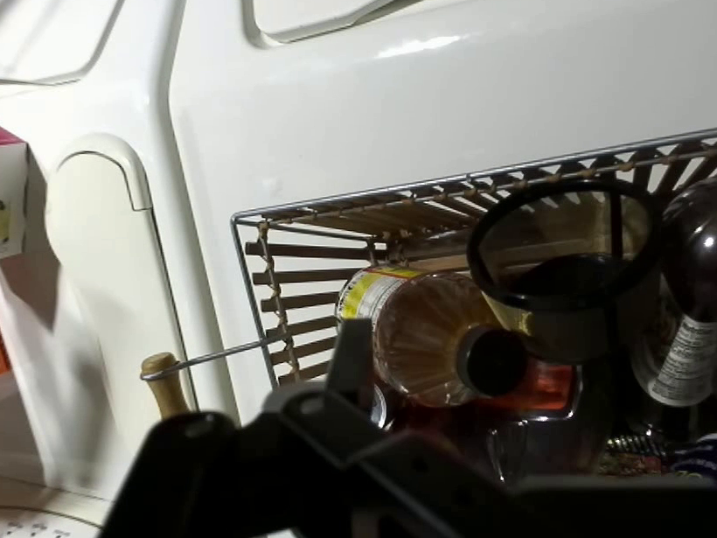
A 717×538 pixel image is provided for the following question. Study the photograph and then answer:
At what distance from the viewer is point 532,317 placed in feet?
0.877

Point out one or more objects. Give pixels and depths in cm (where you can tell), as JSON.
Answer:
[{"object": "vinegar bottle", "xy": [423, 339], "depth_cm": 31.3}, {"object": "mesh filter cup", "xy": [567, 269]}]

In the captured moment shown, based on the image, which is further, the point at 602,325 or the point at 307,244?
the point at 307,244

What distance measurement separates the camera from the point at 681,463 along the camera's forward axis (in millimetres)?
302

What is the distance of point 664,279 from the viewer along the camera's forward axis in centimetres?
28.8

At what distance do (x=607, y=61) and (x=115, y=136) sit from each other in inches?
16.33

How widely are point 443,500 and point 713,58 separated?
13.72 inches

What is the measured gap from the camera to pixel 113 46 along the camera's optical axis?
1.935ft

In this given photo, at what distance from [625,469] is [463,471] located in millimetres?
295

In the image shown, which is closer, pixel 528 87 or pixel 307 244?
pixel 528 87

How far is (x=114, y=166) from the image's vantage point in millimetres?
577

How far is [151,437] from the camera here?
0.110 meters

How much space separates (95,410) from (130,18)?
388 millimetres

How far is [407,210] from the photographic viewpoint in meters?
0.394

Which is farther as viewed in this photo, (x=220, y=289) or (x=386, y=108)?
(x=220, y=289)

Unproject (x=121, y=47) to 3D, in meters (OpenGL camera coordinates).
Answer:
(-0.204, 0.193, -0.583)

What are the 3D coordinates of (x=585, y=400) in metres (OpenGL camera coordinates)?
(0.117, -0.068, -0.320)

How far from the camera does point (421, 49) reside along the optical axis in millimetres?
431
